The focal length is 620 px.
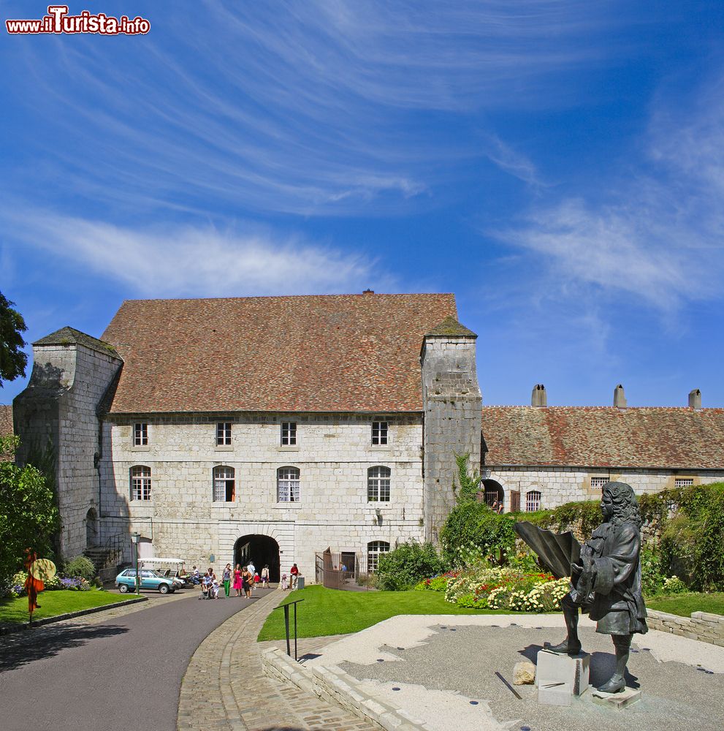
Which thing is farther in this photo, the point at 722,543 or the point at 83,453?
the point at 83,453

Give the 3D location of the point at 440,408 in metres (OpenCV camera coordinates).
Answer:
(3.21, 1.78, 25.34)

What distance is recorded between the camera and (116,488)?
28000 millimetres

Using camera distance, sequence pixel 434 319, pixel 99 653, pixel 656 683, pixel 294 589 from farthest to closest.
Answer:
pixel 434 319, pixel 294 589, pixel 99 653, pixel 656 683

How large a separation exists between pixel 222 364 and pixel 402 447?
9.49 metres

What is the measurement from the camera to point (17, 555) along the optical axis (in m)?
14.9

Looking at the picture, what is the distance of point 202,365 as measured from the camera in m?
29.4

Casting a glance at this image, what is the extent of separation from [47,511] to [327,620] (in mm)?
7479

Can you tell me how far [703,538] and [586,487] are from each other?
39.4 feet

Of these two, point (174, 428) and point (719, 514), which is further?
point (174, 428)

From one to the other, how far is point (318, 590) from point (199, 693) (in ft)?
42.8

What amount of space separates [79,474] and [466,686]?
2187 centimetres

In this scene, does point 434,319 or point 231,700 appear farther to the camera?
point 434,319

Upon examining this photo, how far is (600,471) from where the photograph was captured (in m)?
26.9

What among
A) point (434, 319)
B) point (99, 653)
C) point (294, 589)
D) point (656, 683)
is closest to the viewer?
point (656, 683)

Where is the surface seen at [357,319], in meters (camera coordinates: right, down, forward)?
(-0.22, -2.29, 30.98)

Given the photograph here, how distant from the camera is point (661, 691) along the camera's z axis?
9.20m

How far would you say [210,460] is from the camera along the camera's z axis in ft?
90.4

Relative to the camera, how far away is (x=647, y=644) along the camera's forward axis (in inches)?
463

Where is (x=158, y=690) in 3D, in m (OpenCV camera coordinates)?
(-3.59, 5.71, 10.87)

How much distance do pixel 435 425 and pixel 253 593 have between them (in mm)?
10034

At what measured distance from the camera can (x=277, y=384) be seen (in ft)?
92.1

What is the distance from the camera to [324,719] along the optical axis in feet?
28.6
